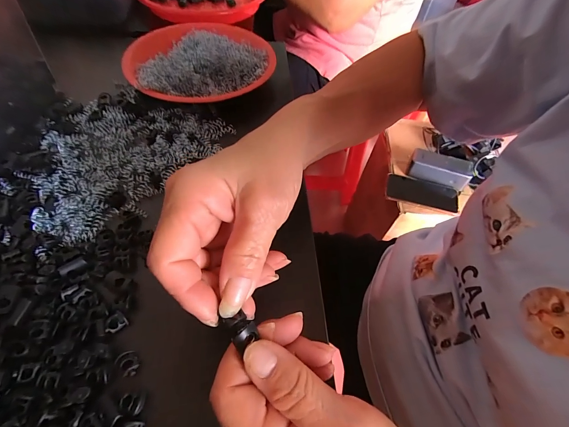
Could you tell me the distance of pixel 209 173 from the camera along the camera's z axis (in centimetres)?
14.8

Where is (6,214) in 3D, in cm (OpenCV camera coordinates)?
(-25.0, 0.1, 25.2)

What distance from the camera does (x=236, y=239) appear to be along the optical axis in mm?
150

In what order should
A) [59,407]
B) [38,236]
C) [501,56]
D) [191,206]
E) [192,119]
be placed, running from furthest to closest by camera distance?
[192,119], [38,236], [501,56], [59,407], [191,206]

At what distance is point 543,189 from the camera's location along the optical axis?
7.45 inches

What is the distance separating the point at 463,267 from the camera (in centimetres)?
23.9

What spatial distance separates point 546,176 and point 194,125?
324 millimetres

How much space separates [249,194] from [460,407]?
24.9 cm

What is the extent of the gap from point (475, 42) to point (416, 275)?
221mm

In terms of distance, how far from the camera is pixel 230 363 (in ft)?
0.475

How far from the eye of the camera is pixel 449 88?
0.842 ft

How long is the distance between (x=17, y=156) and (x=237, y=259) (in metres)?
0.285

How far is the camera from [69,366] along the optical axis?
189 mm

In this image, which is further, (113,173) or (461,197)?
(461,197)

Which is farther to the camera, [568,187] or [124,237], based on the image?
[124,237]

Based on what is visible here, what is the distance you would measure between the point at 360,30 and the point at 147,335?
0.775 m

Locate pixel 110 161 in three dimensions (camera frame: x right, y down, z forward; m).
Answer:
(-0.183, -0.055, 0.293)

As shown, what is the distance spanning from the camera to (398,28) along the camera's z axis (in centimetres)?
71.5

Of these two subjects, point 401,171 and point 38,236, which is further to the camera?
point 401,171

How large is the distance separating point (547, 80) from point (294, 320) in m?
0.243

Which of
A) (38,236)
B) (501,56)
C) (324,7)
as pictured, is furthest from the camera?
(324,7)

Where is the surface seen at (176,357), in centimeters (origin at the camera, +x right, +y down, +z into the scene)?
(-8.1, 10.9, 21.2)

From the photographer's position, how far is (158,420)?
18.3 centimetres
